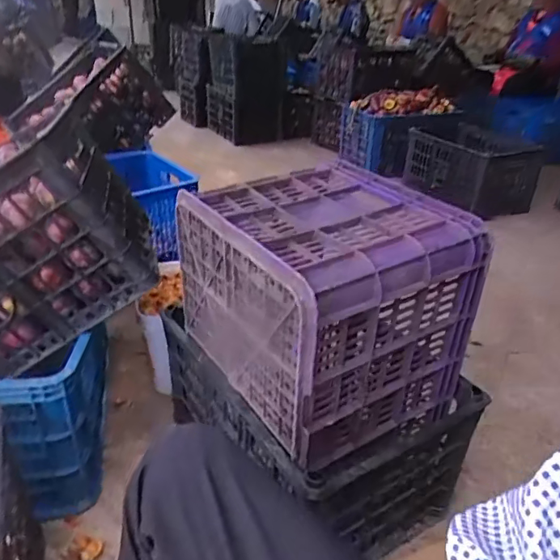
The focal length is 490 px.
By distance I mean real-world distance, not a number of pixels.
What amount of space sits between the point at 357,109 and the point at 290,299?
7.449 ft

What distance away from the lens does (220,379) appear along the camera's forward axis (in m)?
0.789

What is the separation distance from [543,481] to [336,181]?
581 millimetres

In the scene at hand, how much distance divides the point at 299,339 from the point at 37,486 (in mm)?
549

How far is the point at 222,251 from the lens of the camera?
25.53 inches

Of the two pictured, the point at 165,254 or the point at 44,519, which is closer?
the point at 44,519

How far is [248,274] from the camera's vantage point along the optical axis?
0.613m

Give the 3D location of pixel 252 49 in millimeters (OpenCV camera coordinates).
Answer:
(-152, -1251, 2656)

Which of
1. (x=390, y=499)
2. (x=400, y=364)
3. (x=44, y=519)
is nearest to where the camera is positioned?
(x=400, y=364)

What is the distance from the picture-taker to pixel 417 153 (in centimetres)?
226.0

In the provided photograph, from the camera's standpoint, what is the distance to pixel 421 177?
2.311 metres

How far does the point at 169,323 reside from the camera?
892 mm

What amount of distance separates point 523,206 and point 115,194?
1993 mm

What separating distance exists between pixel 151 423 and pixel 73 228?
0.498 meters

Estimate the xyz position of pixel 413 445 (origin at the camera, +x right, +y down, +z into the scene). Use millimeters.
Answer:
(189, 234, 690)

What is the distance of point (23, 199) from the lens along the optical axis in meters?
0.700

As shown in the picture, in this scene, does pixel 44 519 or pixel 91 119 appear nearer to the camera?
pixel 44 519

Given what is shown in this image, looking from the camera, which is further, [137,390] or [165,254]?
[165,254]

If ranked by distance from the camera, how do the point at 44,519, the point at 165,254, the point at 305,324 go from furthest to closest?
the point at 165,254
the point at 44,519
the point at 305,324

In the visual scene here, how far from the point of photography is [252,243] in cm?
58.2

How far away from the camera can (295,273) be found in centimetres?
52.6

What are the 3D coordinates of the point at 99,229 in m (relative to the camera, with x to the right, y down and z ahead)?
(-0.275, -0.077, 0.746)

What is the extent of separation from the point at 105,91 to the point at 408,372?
4.678 feet
